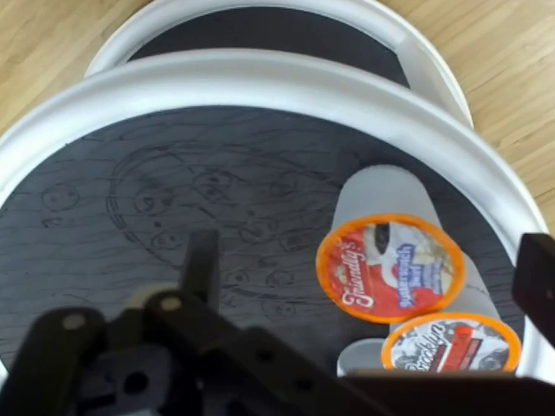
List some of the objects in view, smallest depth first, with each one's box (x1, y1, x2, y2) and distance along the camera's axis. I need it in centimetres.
- coffee pod: [316, 166, 465, 324], 17.9 cm
- coffee pod: [381, 312, 521, 372], 19.5 cm

